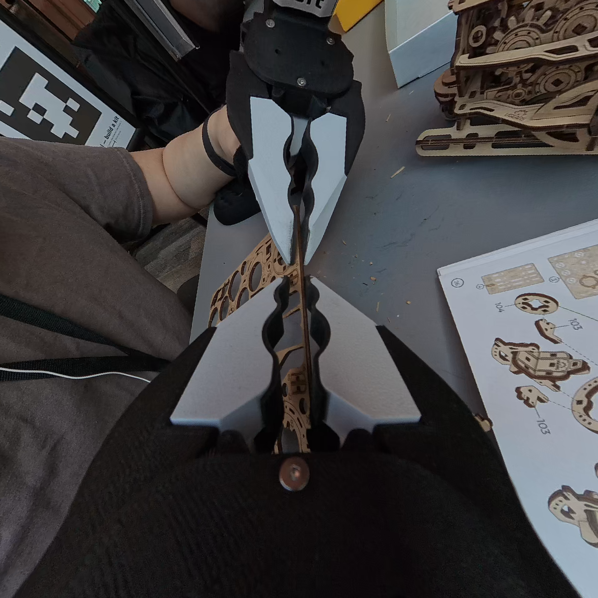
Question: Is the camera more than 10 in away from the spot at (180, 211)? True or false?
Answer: True.

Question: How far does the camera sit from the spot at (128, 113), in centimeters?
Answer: 66.0 cm.

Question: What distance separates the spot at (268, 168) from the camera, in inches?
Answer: 5.8 in.

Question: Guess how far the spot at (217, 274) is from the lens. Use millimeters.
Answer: 317 mm.

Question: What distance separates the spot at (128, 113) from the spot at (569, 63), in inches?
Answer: 34.5 in.

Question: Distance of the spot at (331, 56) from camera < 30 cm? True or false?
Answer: True.

